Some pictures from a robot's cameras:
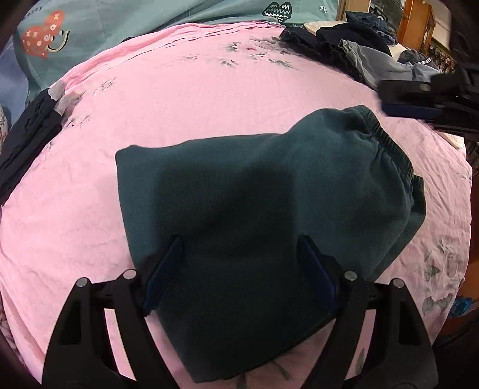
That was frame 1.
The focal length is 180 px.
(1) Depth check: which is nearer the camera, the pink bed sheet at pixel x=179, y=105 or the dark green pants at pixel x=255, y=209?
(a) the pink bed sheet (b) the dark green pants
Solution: (b) the dark green pants
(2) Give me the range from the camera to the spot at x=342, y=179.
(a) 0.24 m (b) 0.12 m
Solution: (b) 0.12 m
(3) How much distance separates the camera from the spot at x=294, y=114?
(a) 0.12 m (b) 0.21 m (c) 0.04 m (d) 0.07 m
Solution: (b) 0.21 m
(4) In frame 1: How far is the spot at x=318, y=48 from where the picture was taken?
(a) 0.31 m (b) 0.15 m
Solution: (a) 0.31 m
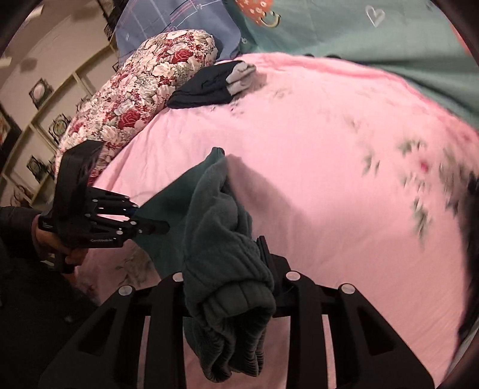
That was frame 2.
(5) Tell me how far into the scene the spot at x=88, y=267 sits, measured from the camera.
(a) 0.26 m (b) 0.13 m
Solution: (a) 0.26 m
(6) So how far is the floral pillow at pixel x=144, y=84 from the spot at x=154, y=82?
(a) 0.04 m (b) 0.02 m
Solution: (a) 0.04 m
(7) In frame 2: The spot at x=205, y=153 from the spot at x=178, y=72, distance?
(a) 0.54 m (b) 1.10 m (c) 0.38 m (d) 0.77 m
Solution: (c) 0.38 m
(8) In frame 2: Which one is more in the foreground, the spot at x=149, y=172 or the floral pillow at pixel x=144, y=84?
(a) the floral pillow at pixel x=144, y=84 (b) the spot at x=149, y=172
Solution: (b) the spot at x=149, y=172
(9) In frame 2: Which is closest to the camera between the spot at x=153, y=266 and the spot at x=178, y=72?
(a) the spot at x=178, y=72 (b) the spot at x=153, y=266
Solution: (b) the spot at x=153, y=266
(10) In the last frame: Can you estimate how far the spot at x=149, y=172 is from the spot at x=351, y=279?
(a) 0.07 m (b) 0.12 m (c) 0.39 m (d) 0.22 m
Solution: (c) 0.39 m
